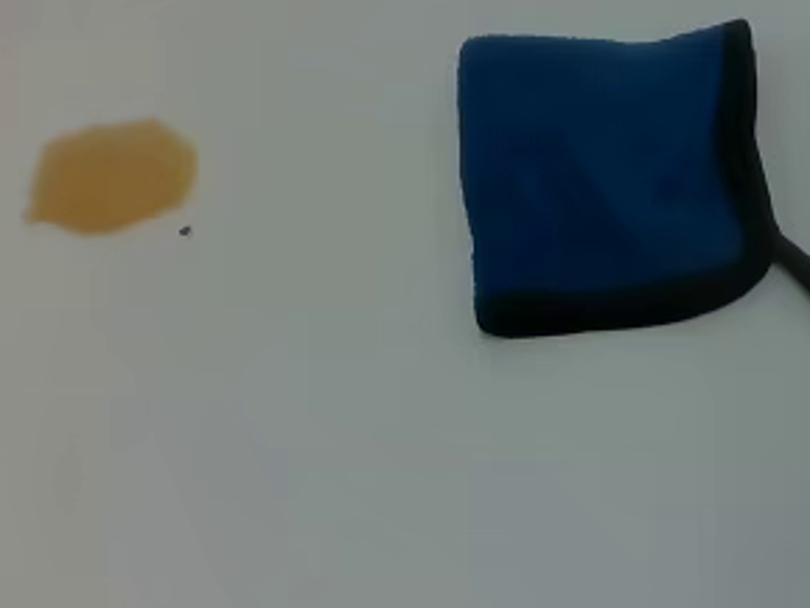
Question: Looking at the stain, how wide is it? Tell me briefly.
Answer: roughly 57 mm

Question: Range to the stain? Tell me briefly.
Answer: 610 mm.

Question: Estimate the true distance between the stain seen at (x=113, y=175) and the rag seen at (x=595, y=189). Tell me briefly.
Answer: Approximately 175 mm.

